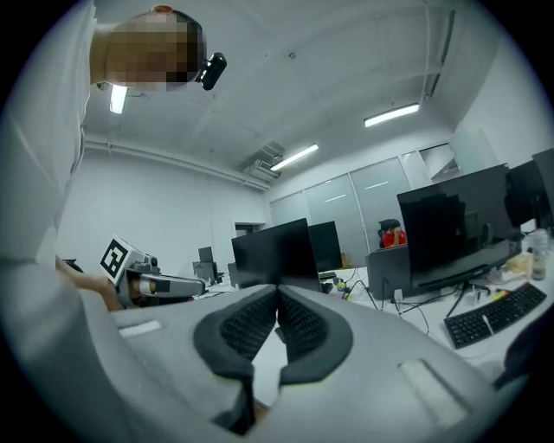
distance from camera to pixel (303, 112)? 7.7 ft
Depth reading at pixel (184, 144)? 7.7 ft
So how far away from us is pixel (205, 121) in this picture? 6.3 ft
